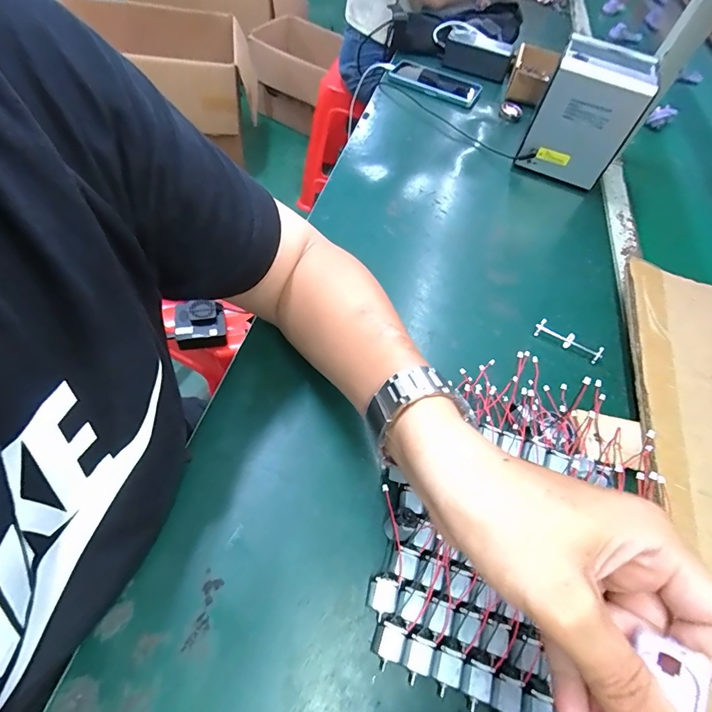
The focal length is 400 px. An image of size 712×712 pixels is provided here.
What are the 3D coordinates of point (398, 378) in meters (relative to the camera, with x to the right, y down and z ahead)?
(0.024, 0.013, 0.225)

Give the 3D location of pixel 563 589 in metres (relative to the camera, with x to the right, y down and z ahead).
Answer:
(0.077, 0.087, 0.149)

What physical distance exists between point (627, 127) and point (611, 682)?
0.633 metres

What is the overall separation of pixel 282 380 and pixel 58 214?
220 mm

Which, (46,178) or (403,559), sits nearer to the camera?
(46,178)

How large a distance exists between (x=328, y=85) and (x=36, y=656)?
1.483 metres

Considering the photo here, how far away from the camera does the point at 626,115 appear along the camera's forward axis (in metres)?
0.527

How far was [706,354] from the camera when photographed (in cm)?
41.9

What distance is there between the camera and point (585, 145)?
572mm

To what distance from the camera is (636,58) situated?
0.560 m

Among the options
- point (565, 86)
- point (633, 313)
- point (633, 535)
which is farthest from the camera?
point (565, 86)

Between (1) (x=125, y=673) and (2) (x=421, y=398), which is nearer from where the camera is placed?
(2) (x=421, y=398)

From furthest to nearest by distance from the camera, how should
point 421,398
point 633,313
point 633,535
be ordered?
point 633,313 > point 421,398 > point 633,535

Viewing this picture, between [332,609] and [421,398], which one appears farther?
[332,609]

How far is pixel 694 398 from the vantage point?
1.320 feet

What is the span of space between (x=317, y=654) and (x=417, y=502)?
12.1 cm

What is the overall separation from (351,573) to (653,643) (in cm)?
18.8

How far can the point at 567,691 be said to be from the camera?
0.188 metres

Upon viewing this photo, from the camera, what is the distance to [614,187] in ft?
2.151

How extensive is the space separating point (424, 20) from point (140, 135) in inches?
34.40

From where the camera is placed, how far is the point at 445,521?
7.43 inches

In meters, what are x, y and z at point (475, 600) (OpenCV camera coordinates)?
(0.084, 0.171, 0.282)

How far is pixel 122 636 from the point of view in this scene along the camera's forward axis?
0.258 meters
